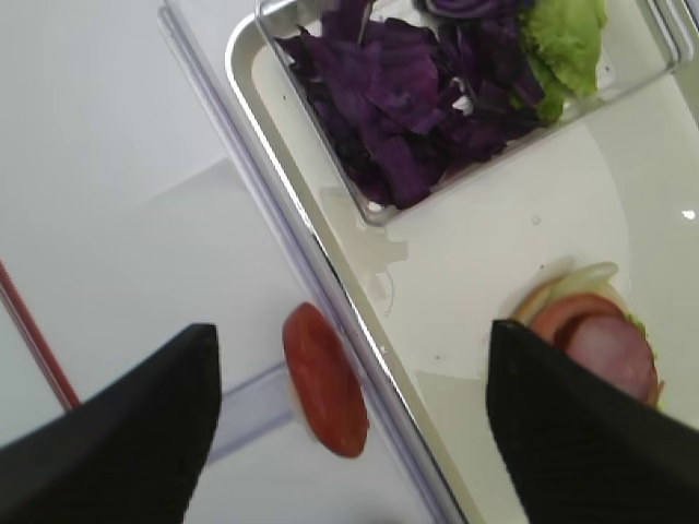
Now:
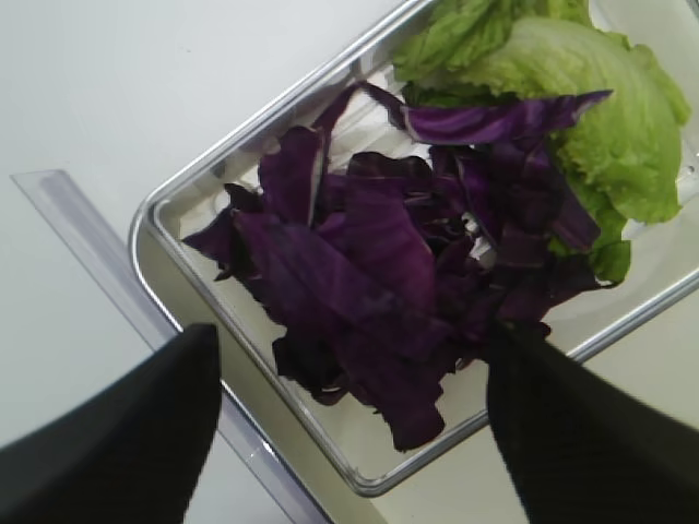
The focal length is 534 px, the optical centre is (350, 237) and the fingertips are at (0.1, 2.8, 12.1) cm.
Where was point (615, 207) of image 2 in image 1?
[556, 77]
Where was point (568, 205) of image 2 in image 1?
[526, 74]
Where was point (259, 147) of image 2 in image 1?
out of view
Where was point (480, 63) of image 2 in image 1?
out of view
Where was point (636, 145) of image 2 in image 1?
[571, 30]
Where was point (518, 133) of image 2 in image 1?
[499, 10]
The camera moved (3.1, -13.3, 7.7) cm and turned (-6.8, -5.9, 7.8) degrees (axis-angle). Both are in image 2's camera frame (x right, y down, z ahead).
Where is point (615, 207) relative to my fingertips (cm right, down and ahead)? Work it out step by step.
Same point in image 1: (556, 77)
Lens distortion: small
With the camera's turn undone = (556, 77) rotated by (6.8, 5.9, -7.8) degrees = (603, -38)
Parallax in y = -38 - 207 = -245 px
Pixels from centre = -38 - 237 = -275 px
Depth = (focal length * move down - pixels from centre * move ahead) / parallax = (534 * (-13.3) - (-275) * 7.7) / (-245) = (-7102.2 - (-2117.5)) / (-245) = -4984.7 / (-245) = 20.3 cm
Right of the camera = (x - centre x) * depth / focal length = (615 - 350) * 20.3 / 534 = 10.1 cm
Down from the camera = (y - centre y) * depth / focal length = (207 - 237) * 20.3 / 534 = -1.1 cm
Offset = (right, down, depth) - fingertips = (10.1, -1.1, 20.3) - (0.1, 2.8, 12.1) = (10.0, -3.9, 8.2) cm
Between the fingers? no
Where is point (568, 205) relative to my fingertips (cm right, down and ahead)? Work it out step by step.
Same point in image 1: (526, 74)
Lens distortion: small
With the camera's turn undone = (526, 74) rotated by (6.8, 5.9, -7.8) degrees = (569, -35)
Parallax in y = -35 - 205 = -240 px
Pixels from centre = -35 - 237 = -272 px
Depth = (focal length * move down - pixels from centre * move ahead) / parallax = (534 * (-13.3) - (-272) * 7.7) / (-240) = (-7102.2 - (-2094.4)) / (-240) = -5007.8 / (-240) = 20.9 cm
Right of the camera = (x - centre x) * depth / focal length = (568 - 350) * 20.9 / 534 = 8.5 cm
Down from the camera = (y - centre y) * depth / focal length = (205 - 237) * 20.9 / 534 = -1.3 cm
Offset = (right, down, depth) - fingertips = (8.5, -1.3, 20.9) - (0.1, 2.8, 12.1) = (8.4, -4.1, 8.8) cm
Between the fingers? no
